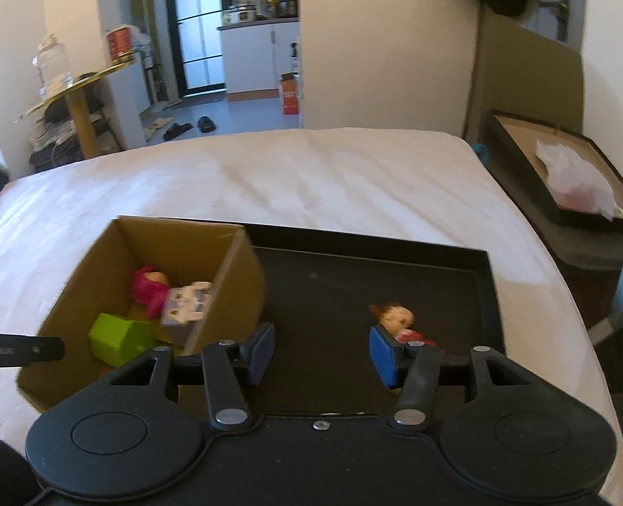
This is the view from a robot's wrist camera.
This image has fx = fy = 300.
<question>If you measured straight from the figurine at <396, 320> to the orange carton at <289, 95> with a ruler, what would you get? Use cm.</question>
<answer>Around 215.2 cm.</answer>
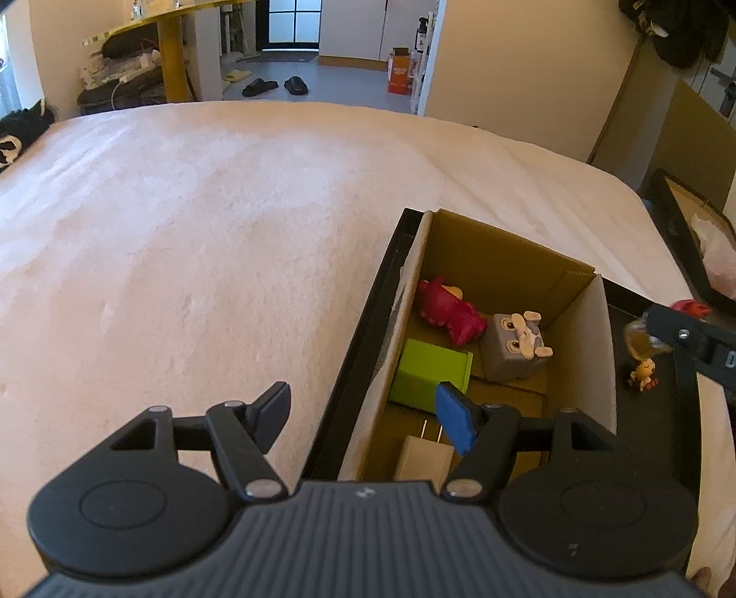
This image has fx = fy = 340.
<question>If you measured straight from the spot at pixel <566, 106> to the bed at <194, 239> with a ruler, what would you get? Use cm.</question>
<answer>Around 171.9 cm.</answer>
